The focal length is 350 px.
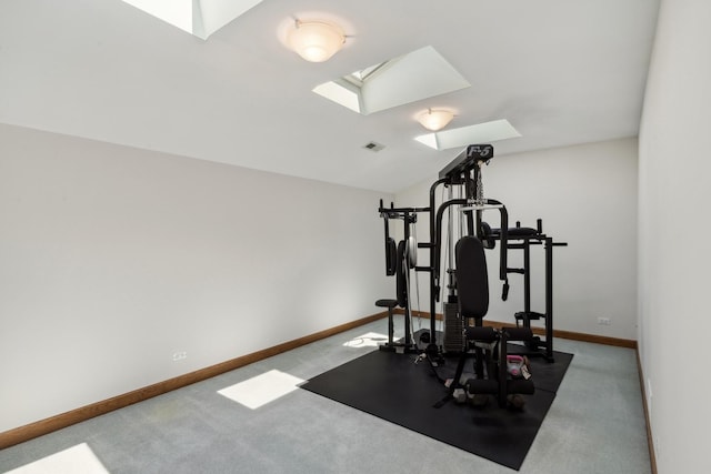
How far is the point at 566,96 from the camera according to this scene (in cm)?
329

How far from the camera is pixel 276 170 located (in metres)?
4.43

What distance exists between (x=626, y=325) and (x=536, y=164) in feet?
8.08

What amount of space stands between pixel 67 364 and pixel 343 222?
3.76 m

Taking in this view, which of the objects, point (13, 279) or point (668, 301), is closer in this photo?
point (668, 301)

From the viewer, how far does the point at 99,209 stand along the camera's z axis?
300 cm

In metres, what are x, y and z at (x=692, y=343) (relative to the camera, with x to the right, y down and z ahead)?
(1.11, 0.35, 1.16)

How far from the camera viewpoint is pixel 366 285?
20.0 ft

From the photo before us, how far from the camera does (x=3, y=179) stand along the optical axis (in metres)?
2.52

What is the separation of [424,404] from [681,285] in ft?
7.41

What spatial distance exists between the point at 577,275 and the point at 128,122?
18.2ft

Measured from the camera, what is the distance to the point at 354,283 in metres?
5.84

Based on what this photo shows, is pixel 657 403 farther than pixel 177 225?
No

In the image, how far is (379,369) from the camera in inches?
155

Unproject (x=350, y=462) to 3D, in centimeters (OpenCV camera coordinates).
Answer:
(-3, 149, 231)

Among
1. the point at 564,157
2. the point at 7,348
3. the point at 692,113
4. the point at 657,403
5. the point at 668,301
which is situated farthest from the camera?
the point at 564,157

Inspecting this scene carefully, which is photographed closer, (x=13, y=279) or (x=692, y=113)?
(x=692, y=113)

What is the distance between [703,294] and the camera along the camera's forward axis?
1017mm

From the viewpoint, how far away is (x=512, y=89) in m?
3.15

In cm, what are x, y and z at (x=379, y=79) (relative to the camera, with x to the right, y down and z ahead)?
(24, -161, 358)

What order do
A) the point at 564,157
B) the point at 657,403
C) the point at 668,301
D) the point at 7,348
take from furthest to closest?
1. the point at 564,157
2. the point at 7,348
3. the point at 657,403
4. the point at 668,301

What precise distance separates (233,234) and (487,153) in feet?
9.28

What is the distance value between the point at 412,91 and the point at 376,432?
9.85 feet
